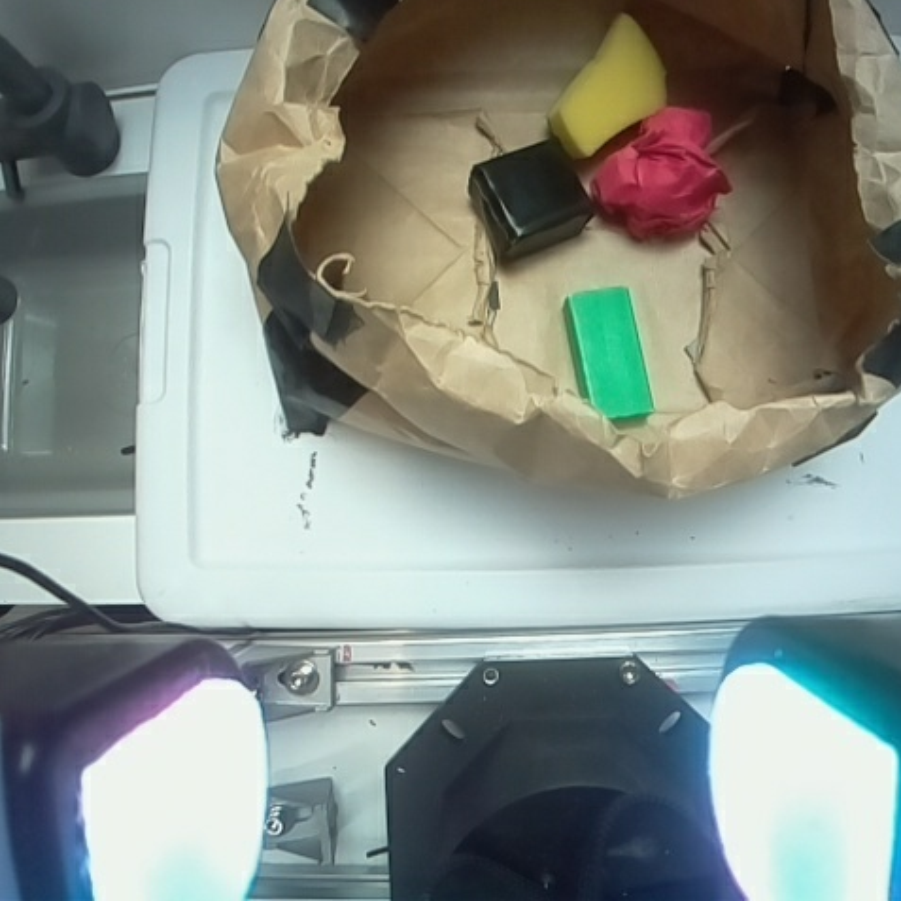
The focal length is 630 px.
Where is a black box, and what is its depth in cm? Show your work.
Location: (529, 197)
Opposite edges: (509, 152), (550, 246)
Size in the image = sqrt((550 - 509)**2 + (246 - 152)**2) = 103 px
Real size ~ 4.6 cm
Distance from the camera = focal length * real size / size in the image = 630 * 4.6 / 103 = 28.1 cm
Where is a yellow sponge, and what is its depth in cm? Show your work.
Location: (611, 87)
Opposite edges: (550, 129), (654, 51)
Size in the image = sqrt((654 - 550)**2 + (129 - 51)**2) = 130 px
Real size ~ 5.9 cm
Distance from the camera = focal length * real size / size in the image = 630 * 5.9 / 130 = 28.6 cm
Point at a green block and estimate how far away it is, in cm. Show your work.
Location: (611, 348)
Opposite edges: (575, 364), (641, 350)
Size in the image = sqrt((641 - 575)**2 + (364 - 350)**2) = 67 px
Real size ~ 3.1 cm
Distance from the camera = focal length * real size / size in the image = 630 * 3.1 / 67 = 29.1 cm
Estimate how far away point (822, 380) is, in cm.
28.2
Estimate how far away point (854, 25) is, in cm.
19.3
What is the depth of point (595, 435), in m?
0.18
